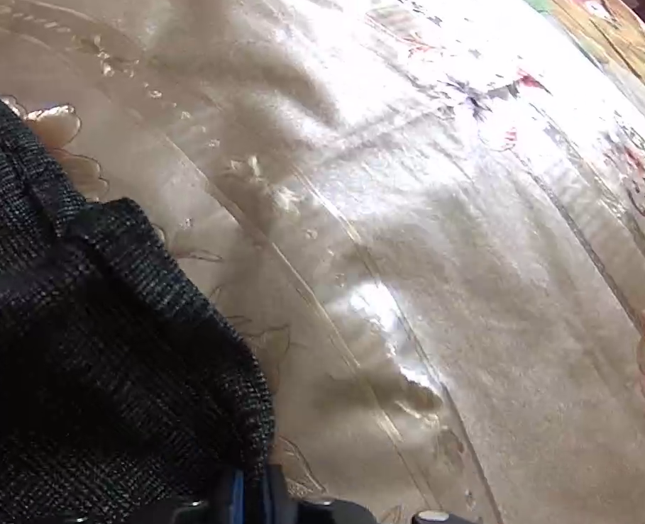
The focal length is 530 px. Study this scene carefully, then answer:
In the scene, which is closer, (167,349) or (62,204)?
(167,349)

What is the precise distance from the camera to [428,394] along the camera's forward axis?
18.7 centimetres

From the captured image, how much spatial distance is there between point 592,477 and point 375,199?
157mm

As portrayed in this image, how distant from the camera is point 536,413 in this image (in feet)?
0.668

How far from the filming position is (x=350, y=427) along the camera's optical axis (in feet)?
0.559

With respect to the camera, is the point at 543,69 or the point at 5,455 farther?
the point at 543,69

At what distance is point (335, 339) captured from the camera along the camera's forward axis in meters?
0.185

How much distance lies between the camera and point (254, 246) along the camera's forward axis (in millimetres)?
195

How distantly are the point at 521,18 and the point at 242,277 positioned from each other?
38.5 centimetres

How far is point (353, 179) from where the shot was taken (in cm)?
22.9

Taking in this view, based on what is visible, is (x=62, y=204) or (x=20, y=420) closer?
(x=20, y=420)

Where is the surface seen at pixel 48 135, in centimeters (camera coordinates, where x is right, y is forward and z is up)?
(-11.0, 19.5, 5.6)

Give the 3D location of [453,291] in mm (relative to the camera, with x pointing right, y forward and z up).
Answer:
(54, 217, -11)

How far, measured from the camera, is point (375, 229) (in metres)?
0.218

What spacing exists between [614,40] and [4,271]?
0.638m

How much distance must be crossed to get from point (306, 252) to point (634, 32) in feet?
2.171

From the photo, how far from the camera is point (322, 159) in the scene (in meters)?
0.229

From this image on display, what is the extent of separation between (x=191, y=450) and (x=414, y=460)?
0.083m

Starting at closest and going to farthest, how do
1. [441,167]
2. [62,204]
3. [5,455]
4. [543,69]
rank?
[5,455] < [62,204] < [441,167] < [543,69]

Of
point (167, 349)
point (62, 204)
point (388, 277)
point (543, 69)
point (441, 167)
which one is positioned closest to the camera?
point (167, 349)

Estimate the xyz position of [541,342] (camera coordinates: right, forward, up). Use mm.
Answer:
(99, 223, -32)

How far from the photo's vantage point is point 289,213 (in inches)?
8.17

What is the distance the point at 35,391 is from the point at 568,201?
280 mm
